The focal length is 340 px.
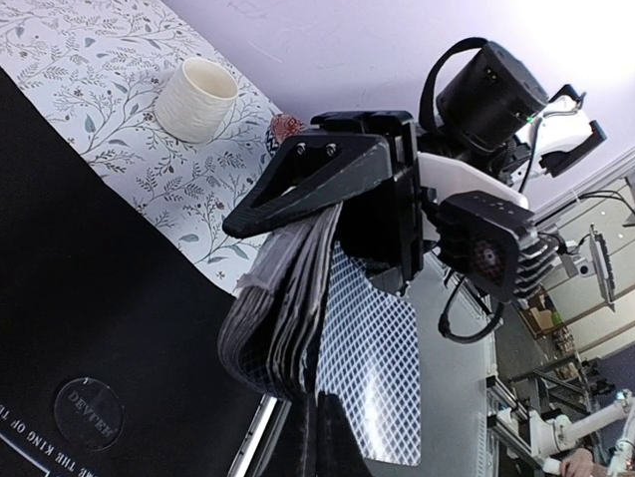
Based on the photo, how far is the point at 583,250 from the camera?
68.6 centimetres

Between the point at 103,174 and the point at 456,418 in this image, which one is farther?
the point at 456,418

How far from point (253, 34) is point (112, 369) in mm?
693

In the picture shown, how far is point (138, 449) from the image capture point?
216 mm

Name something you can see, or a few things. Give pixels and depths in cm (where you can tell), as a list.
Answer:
- cream cup [195,97]: 38.2 cm
- small reddish dish [286,127]
- deck [283,308]: 10.4 cm

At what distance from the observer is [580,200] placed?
600 mm

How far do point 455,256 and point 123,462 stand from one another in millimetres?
283

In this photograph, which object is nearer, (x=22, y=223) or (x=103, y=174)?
(x=22, y=223)

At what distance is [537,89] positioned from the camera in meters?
0.177

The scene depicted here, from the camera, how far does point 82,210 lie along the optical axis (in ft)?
0.937

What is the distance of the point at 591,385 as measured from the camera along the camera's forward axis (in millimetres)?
2273

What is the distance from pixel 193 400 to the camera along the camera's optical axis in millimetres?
272

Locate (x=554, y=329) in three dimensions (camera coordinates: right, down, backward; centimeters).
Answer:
(342.7, 132.7, -397.5)

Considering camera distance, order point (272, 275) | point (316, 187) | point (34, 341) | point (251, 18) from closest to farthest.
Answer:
point (272, 275), point (316, 187), point (34, 341), point (251, 18)

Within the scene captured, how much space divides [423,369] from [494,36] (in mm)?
647

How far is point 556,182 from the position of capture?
24.49 inches

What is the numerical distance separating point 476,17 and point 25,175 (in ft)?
2.461

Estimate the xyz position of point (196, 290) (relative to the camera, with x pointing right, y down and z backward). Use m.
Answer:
(-0.127, 0.055, -0.340)
